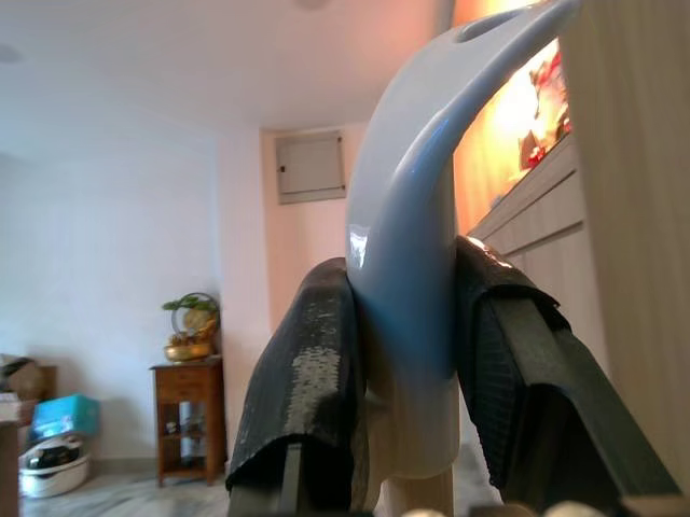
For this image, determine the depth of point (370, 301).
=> About 3.0 inches.
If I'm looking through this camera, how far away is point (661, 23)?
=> About 30.0 inches.
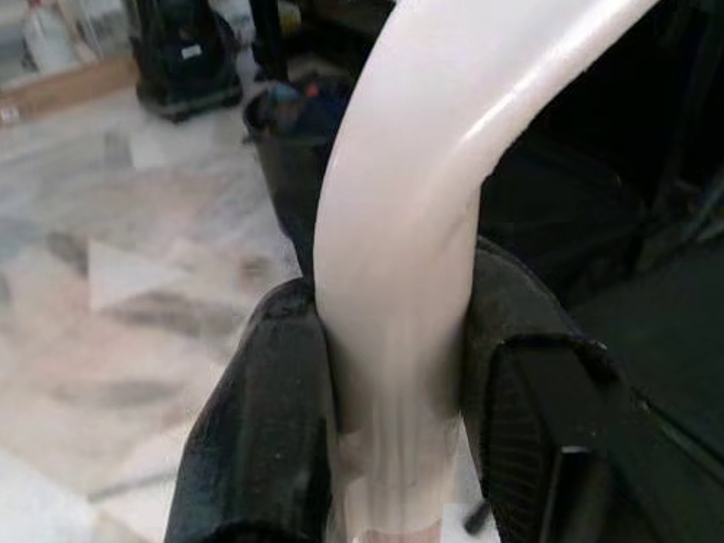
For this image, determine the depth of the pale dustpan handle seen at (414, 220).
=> About 2.5 inches.
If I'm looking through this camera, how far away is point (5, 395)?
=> About 37.6 inches.
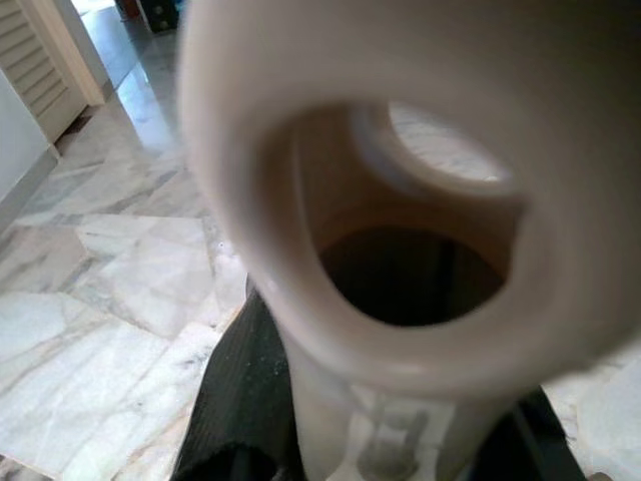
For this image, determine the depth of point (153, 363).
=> About 37.0 inches.
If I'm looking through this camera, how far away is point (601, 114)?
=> About 3.6 inches.
